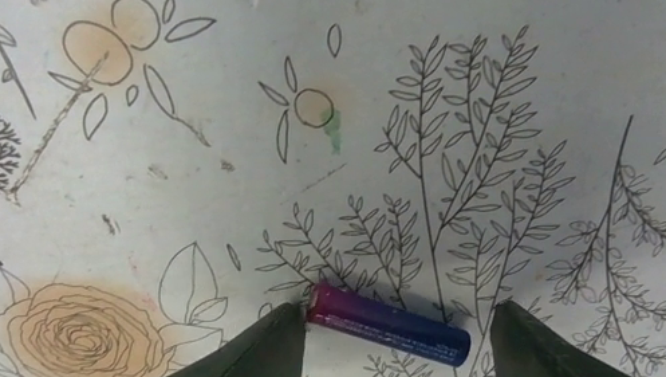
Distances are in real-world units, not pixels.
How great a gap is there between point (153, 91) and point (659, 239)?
12.3cm

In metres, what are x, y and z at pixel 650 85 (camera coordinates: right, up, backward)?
(0.068, 0.022, -0.119)

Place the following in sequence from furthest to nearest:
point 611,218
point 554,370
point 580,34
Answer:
point 611,218
point 580,34
point 554,370

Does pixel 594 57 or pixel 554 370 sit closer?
pixel 554 370

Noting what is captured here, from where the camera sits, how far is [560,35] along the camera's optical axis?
114 millimetres

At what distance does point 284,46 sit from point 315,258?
0.166 feet

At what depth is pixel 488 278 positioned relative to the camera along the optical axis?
144 millimetres

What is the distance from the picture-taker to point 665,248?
0.456ft

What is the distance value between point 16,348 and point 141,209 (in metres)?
0.057

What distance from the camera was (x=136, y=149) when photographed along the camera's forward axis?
128 millimetres

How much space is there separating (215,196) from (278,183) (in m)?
0.014

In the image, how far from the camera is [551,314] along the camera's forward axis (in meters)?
0.150

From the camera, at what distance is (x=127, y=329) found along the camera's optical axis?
15.2 centimetres

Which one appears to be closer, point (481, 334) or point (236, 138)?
point (236, 138)

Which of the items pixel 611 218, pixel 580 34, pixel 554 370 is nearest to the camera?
pixel 554 370

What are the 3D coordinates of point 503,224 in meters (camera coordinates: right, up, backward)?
(0.041, -0.009, -0.136)

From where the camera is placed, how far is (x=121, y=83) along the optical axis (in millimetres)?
121

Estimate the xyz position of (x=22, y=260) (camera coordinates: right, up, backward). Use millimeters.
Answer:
(-72, -17, -142)

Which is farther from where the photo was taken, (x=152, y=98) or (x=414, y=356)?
(x=414, y=356)

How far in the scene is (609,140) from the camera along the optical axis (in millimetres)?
125

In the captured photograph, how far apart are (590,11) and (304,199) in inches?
2.80

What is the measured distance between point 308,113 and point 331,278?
0.142 ft

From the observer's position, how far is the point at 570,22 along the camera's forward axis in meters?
0.113
